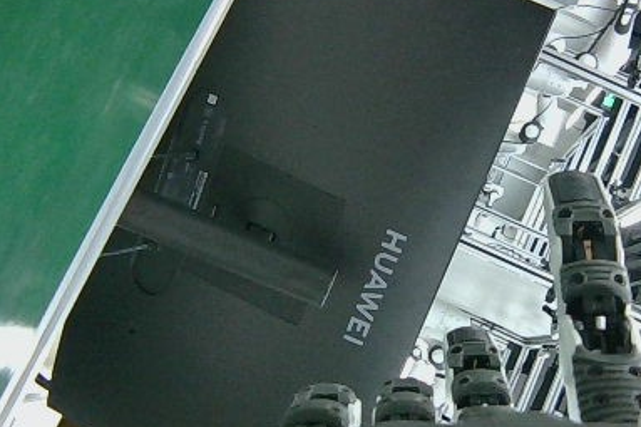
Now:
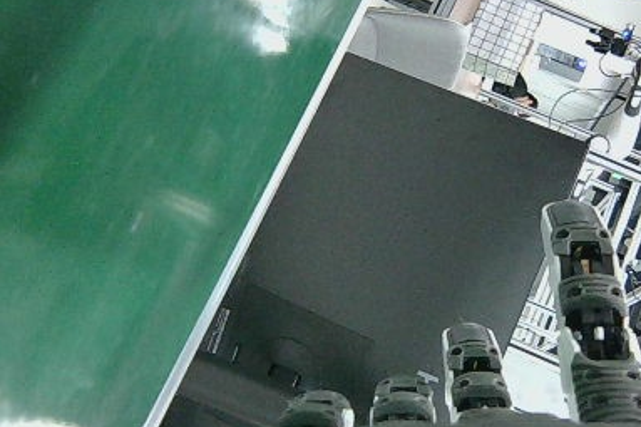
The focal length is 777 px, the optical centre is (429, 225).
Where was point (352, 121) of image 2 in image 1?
out of view
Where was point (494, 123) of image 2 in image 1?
out of view
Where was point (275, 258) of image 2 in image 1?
[251, 122]
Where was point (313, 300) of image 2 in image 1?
[288, 163]
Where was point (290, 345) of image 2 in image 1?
[266, 206]
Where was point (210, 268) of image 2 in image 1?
[173, 44]
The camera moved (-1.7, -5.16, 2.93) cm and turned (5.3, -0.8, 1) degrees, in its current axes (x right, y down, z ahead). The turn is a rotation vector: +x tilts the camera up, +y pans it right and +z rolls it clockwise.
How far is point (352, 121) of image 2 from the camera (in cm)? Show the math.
In image 1: out of view, so can't triangulate
Estimated depth ≈ 63.4 cm
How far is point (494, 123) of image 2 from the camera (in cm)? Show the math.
In image 1: out of view, so can't triangulate
Estimated depth ≈ 61.2 cm
